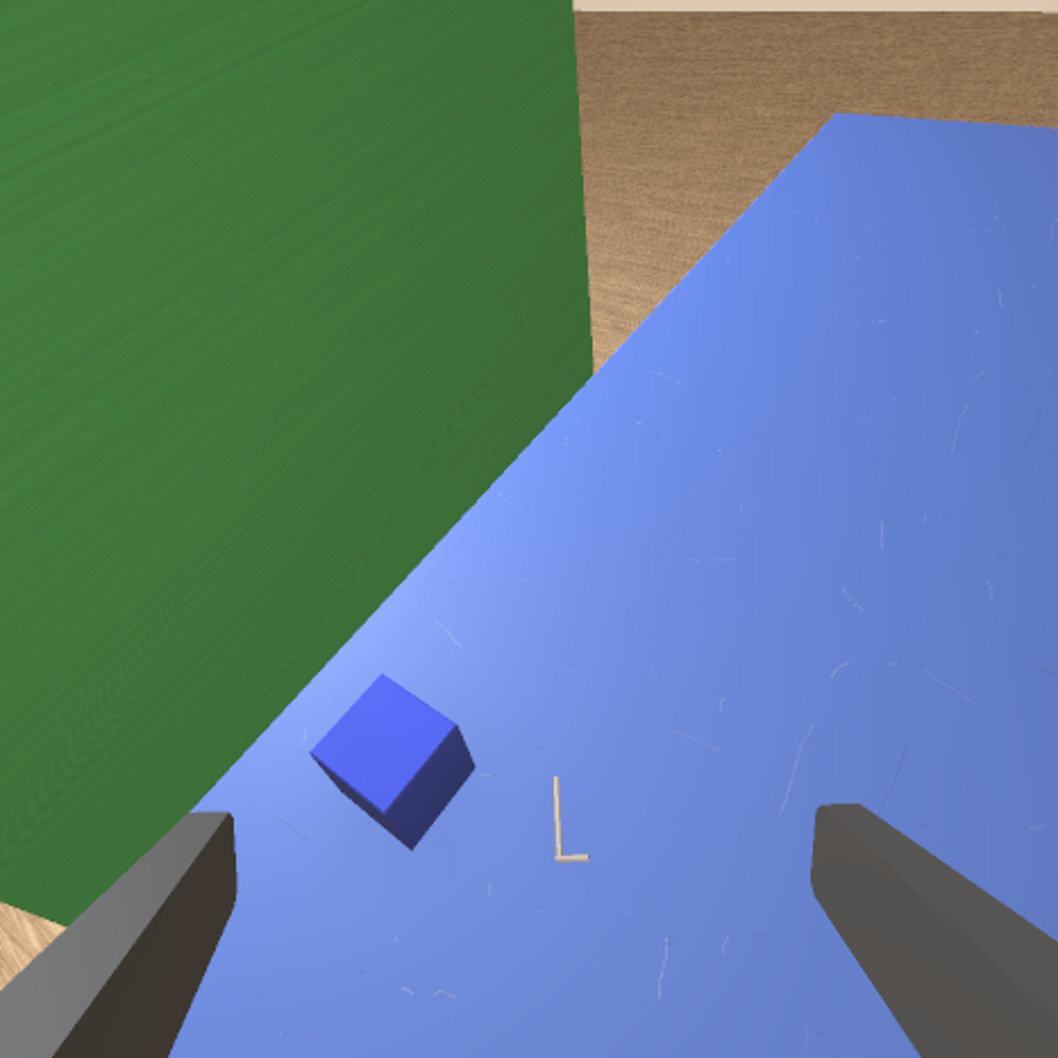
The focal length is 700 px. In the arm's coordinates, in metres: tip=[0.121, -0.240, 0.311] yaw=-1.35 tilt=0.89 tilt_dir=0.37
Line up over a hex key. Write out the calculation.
Hex key: at (557, 829)
Spot straight below the gripper: (590, 1019)
Gap right in the image ≈ -0.007 m
Gap up in the image ≈ 0.073 m
Image right, in the arm's axes = (cos(yaw), sin(yaw)) = (cos(-1.35), sin(-1.35)) = (0.219, -0.976)
Image up, in the arm's axes = (-sin(yaw), cos(yaw)) = (0.976, 0.219)
Move = gap right × image right + gap up × image up = -0.007 × (0.219, -0.976) + 0.073 × (0.976, 0.219) = (0.070, 0.023) m
New position = tip + move = (0.121, -0.240) + (0.070, 0.023) = (0.191, -0.217) m
Distance to move = √(0.070² + 0.023²) = 0.074 m
Lined up before moving (within 0.02 m)? 0.074 ≥ 0.02, so no
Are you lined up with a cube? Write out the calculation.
Cube: at (396, 759)
Spot straight below the gripper: (590, 1019)
Gap right in the image ≈ -0.073 m
Gap up in the image ≈ 0.093 m
Image right, in the arm's axes = (cos(yaw), sin(yaw)) = (cos(-1.35), sin(-1.35)) = (0.219, -0.976)
Image up, in the arm's axes = (-sin(yaw), cos(yaw)) = (0.976, 0.219)
Move = gap right × image right + gap up × image up = -0.073 × (0.219, -0.976) + 0.093 × (0.976, 0.219) = (0.075, 0.092) m
New position = tip + move = (0.121, -0.240) + (0.075, 0.092) = (0.196, -0.148) m
Distance to move = √(0.075² + 0.092²) = 0.119 m
Lined up (within 0.02 m)? 0.119 ≥ 0.02, so no
